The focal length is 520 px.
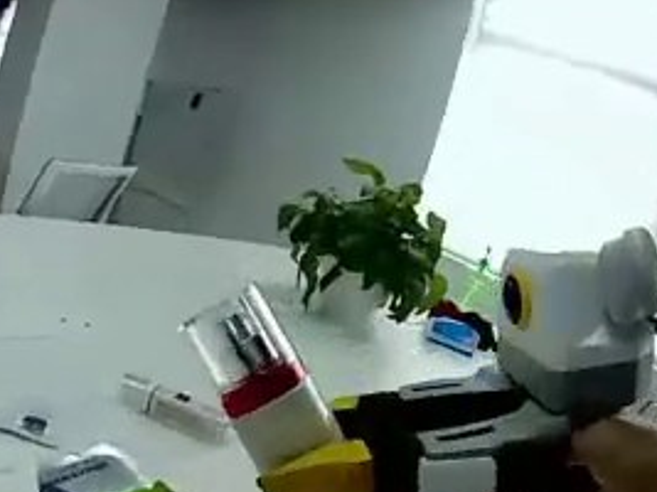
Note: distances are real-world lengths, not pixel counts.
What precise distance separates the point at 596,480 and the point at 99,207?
155.4 cm

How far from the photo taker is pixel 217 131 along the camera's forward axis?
3.44m

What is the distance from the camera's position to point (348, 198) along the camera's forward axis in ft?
9.56

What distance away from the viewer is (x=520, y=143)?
245.9cm

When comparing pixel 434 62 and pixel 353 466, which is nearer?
pixel 353 466

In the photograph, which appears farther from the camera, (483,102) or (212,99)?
(212,99)

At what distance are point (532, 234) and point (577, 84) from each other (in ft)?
2.60

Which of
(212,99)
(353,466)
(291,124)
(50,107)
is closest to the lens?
(353,466)

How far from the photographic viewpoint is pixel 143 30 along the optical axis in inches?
112.53

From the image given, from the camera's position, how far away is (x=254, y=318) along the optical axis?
0.740 feet

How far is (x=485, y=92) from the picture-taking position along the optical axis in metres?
2.57

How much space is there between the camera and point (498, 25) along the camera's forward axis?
8.339ft

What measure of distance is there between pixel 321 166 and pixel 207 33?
4.984 ft

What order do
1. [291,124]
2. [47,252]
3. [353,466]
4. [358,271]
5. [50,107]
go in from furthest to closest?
[291,124], [50,107], [358,271], [47,252], [353,466]

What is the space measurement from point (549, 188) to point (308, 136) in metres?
1.43

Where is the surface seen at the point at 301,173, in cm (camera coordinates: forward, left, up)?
(308.9, 15.1, 43.1)

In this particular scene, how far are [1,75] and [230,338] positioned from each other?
10.659 ft

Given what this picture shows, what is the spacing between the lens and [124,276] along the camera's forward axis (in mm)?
904

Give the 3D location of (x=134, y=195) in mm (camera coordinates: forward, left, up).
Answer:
(3841, 1489, 420)

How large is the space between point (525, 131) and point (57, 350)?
2423 mm

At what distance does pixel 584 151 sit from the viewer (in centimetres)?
227.5

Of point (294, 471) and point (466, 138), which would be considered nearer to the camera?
point (294, 471)

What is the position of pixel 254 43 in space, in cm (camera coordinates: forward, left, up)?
(338.1, 43.4, 140.7)
